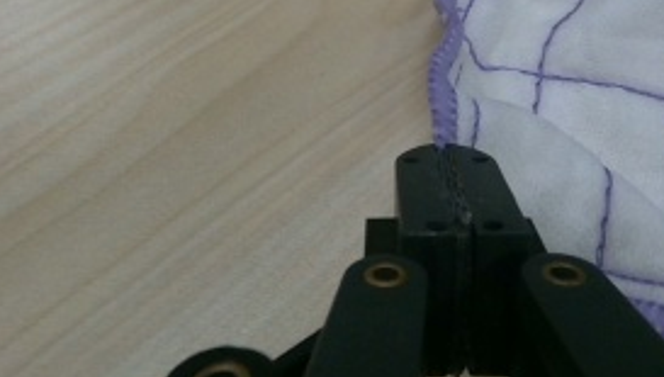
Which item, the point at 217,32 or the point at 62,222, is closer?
the point at 62,222

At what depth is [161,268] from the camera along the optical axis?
0.127m

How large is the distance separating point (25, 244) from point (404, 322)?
0.105 meters

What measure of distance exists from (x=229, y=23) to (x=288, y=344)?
95 millimetres

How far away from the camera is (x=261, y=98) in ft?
0.482

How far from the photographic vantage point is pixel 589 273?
0.066 meters

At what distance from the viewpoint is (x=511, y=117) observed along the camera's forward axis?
0.125 m

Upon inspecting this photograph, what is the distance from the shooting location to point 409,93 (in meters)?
0.146

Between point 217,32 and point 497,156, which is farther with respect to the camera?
point 217,32

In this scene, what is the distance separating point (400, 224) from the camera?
80mm

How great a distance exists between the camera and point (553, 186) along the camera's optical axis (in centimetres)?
10.7

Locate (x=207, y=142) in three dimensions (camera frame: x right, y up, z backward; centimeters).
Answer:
(-3.2, 1.2, -14.1)

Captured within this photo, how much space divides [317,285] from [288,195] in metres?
0.024

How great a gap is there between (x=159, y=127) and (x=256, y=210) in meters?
0.036

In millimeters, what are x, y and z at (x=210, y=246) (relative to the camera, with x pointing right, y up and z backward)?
(-28, -13, -129)

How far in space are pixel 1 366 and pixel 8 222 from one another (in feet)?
0.108

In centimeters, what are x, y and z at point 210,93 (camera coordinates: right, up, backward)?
(-3.3, 2.6, -14.8)

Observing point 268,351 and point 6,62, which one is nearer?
point 268,351

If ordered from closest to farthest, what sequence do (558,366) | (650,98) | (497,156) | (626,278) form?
(558,366) < (626,278) < (497,156) < (650,98)

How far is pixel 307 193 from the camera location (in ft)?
0.439

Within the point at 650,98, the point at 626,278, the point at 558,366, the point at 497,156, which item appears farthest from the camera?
the point at 650,98

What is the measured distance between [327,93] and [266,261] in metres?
0.050

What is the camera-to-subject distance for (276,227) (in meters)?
0.130
